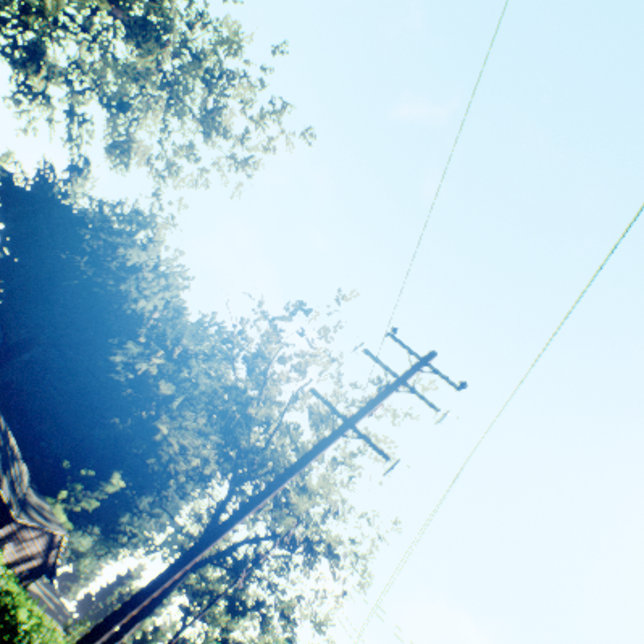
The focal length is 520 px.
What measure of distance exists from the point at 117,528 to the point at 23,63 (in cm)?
6050

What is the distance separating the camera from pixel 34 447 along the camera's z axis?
5561 centimetres

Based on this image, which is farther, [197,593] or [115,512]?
[115,512]

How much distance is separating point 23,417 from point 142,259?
23.9m

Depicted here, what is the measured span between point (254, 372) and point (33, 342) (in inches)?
1387

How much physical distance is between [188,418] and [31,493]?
26.1 metres

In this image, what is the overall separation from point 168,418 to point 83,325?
52.1 ft

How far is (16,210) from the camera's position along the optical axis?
61629mm

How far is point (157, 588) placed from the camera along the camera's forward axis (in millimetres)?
7347

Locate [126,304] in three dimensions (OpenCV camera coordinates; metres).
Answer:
(-23.47, -2.07, 60.00)

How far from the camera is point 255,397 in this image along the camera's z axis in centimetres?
3706

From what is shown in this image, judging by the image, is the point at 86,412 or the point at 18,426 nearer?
the point at 86,412

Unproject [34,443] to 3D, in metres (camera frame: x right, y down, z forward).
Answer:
(-32.47, 13.59, 55.95)

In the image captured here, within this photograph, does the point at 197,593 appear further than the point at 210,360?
No

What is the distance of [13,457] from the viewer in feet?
108

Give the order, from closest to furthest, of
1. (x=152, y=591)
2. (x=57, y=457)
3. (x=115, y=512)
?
1. (x=152, y=591)
2. (x=57, y=457)
3. (x=115, y=512)

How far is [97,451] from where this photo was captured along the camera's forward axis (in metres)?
56.2

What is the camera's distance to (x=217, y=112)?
20185 mm

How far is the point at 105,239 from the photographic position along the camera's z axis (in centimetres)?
6025

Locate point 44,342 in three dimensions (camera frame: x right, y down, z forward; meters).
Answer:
(-32.68, 2.48, 58.45)

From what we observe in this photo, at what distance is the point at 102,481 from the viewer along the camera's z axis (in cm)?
5515

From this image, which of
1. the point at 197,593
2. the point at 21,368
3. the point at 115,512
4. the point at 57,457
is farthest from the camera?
the point at 115,512

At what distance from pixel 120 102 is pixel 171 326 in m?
57.1
